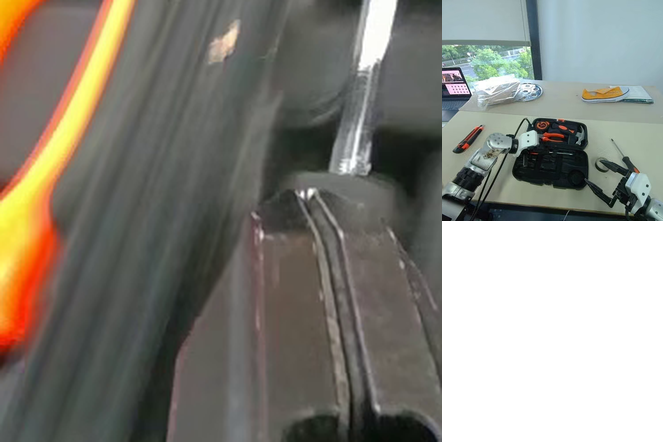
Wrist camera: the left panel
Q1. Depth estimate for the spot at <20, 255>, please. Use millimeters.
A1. Around 113 mm.

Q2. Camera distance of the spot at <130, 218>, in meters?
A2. Depth: 0.108 m.

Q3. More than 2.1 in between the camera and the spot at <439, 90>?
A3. Yes

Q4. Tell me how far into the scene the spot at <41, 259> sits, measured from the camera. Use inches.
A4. Its depth is about 4.5 in.

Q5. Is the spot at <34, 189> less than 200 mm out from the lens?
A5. Yes

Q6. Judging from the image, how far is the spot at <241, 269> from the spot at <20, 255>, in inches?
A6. They're about 2.0 in apart.

